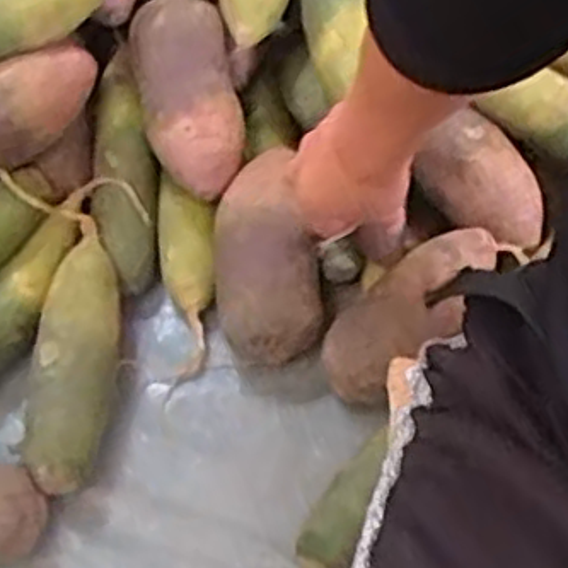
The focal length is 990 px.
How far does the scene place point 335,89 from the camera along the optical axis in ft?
2.388

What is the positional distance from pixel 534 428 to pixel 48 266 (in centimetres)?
46.5

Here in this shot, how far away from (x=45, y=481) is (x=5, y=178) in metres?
0.227

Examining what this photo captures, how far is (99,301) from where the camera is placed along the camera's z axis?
0.691m

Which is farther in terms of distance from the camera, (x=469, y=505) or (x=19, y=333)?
(x=19, y=333)

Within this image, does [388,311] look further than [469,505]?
Yes

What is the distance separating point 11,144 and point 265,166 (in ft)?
0.600

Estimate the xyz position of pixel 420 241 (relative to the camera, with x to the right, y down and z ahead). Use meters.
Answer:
(0.099, -0.031, 0.728)

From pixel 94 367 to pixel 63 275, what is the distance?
0.091 meters

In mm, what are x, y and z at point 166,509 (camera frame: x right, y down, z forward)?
(-81, 155, 676)

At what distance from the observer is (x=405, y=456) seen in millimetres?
360

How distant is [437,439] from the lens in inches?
14.02

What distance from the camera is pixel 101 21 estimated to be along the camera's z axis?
2.462 ft

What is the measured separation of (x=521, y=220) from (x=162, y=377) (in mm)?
277

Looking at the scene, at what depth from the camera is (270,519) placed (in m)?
0.676

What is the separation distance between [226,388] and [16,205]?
20.4cm

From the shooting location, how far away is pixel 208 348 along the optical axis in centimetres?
73.9

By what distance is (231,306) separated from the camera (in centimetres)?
70.4

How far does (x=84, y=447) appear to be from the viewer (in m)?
0.636

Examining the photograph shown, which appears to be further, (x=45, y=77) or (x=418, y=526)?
(x=45, y=77)

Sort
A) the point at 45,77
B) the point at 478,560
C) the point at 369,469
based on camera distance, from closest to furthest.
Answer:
the point at 478,560 → the point at 369,469 → the point at 45,77

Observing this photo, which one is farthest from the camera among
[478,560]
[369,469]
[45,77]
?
[45,77]

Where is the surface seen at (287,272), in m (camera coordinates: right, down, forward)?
(0.002, -0.008, 0.707)
